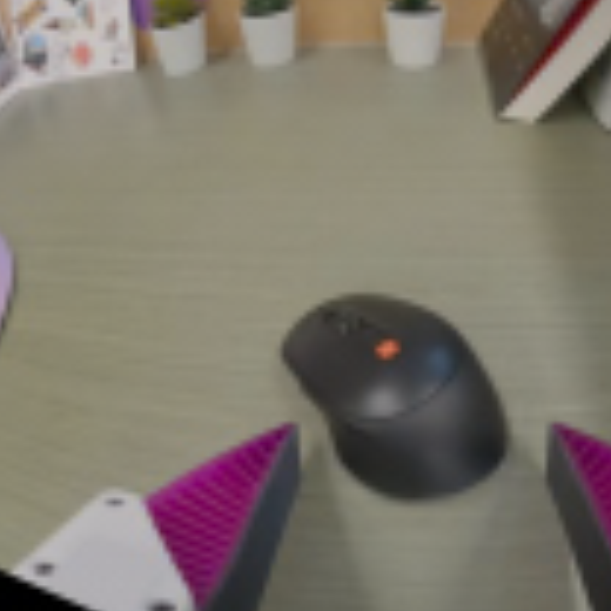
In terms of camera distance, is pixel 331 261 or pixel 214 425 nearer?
pixel 214 425

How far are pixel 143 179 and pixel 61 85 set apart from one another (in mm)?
325

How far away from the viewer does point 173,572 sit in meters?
0.087

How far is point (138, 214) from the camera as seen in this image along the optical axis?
34.8 cm

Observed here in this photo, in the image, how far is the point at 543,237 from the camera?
0.275 m

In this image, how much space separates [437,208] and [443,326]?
128mm

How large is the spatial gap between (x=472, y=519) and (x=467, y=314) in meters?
0.107

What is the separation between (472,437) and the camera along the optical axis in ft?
0.582

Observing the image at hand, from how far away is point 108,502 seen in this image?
0.360 ft

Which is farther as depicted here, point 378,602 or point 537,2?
point 537,2

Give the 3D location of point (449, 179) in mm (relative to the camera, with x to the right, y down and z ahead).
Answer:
(94, -83, 324)

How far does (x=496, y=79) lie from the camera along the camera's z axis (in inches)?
15.39

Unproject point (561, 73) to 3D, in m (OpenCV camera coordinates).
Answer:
(0.184, -0.170, 0.317)

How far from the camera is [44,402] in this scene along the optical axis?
251 mm

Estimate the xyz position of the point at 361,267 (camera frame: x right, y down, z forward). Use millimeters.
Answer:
(30, -21, 283)

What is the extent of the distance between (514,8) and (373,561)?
1.500 feet

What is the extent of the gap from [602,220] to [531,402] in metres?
0.143

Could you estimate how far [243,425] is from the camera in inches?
9.02

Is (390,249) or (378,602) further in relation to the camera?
(390,249)

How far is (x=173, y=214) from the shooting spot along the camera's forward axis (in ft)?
1.121

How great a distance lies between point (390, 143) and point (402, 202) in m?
0.071

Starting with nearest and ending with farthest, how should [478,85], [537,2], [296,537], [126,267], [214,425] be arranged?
[296,537] → [214,425] → [126,267] → [537,2] → [478,85]

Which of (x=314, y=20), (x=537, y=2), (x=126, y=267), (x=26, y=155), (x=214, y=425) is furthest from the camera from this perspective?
(x=314, y=20)
